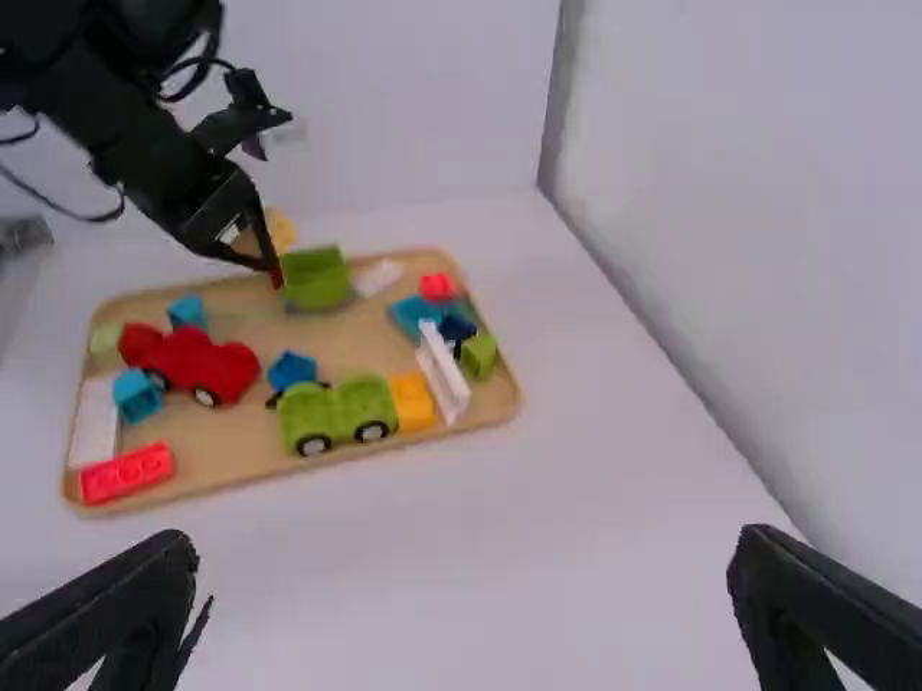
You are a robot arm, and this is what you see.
**How much is the width of the orange block @ column 412, row 400?**
~0.035 metres

**Distance of the green open box @ column 317, row 278 relative to the red car @ column 196, row 366?**
~0.151 metres

**Compute the depth of the green open box @ column 317, row 278 in camera coordinates.**
~0.582 metres

**If you measured straight from the wooden tray @ column 288, row 448 to the orange block @ column 412, row 400 with a ruler, what would you get?**
~0.110 metres

